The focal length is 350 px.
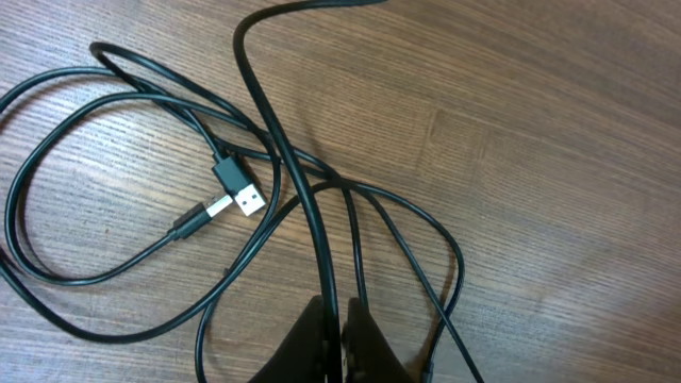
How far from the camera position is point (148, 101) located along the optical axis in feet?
0.551

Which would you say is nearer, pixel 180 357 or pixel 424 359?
pixel 180 357

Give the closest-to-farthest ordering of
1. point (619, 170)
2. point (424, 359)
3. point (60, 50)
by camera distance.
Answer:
point (60, 50), point (424, 359), point (619, 170)

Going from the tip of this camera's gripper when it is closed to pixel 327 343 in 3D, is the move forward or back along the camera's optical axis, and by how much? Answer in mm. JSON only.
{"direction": "back", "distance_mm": 18}

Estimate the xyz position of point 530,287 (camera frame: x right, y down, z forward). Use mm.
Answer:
(118, 59, 214)

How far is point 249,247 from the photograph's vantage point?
174mm

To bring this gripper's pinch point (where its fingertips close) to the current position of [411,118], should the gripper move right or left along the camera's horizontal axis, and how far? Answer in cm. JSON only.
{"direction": "right", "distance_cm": 4.1}

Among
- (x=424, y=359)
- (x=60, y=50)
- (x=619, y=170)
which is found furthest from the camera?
(x=619, y=170)

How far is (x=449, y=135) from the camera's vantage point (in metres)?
0.204

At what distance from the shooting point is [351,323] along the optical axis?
0.247 ft

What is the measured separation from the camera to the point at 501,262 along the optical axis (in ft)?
0.687

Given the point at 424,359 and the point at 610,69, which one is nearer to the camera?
the point at 424,359

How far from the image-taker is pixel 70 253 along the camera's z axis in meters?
0.159

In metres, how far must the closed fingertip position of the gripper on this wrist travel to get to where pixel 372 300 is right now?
0.101

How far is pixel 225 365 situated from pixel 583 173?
0.245 metres

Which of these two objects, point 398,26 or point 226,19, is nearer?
point 226,19

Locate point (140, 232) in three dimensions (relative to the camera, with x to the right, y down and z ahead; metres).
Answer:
(-0.097, 0.019, 0.166)

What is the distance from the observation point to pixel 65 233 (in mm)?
159

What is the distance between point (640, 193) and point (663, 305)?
0.263ft

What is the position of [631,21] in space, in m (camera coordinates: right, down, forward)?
(0.202, -0.119, 0.237)

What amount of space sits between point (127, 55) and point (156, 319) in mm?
128

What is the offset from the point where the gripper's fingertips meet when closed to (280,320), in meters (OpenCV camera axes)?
(-0.031, 0.033, 0.084)

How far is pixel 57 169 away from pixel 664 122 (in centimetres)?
37.2

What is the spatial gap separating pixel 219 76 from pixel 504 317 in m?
0.214

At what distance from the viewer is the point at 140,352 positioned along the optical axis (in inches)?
6.48

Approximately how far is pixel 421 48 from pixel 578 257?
0.167 meters

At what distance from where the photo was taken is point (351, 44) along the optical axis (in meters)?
0.192
